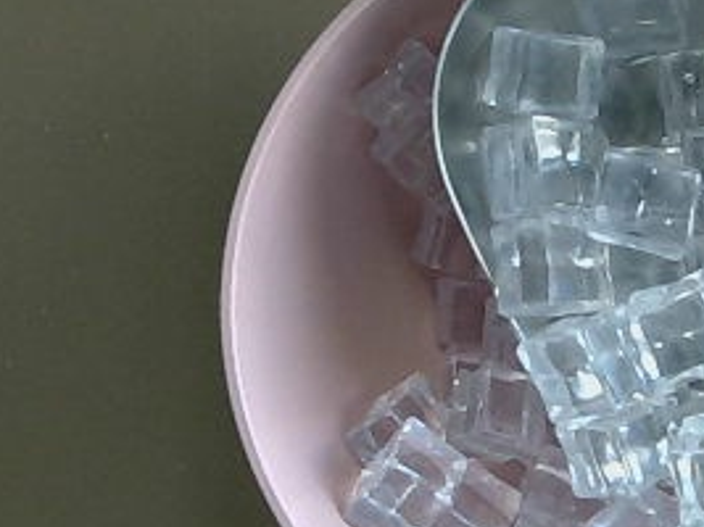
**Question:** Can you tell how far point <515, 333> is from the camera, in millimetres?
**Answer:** Roughly 298 millimetres.

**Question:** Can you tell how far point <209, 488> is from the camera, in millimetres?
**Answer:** Roughly 396 millimetres.

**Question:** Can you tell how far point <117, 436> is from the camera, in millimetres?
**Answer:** Roughly 404 millimetres.

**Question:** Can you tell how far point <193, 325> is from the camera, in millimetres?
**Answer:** Roughly 401 millimetres.

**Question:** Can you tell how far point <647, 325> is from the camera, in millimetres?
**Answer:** Roughly 285 millimetres.

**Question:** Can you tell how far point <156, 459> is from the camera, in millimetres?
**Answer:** Roughly 400 millimetres.

